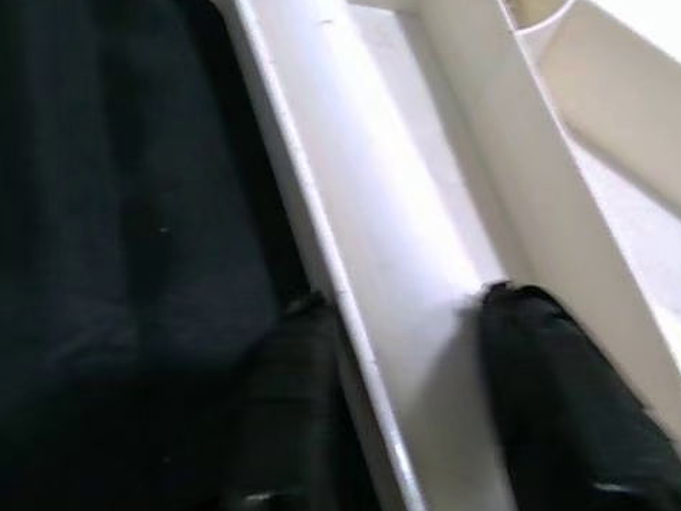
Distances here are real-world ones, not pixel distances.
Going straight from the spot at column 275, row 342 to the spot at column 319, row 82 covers 0.07 m.
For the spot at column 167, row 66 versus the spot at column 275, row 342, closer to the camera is the spot at column 275, row 342.
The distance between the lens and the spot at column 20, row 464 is 0.11 m.
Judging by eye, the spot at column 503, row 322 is 0.09 m from the camera.
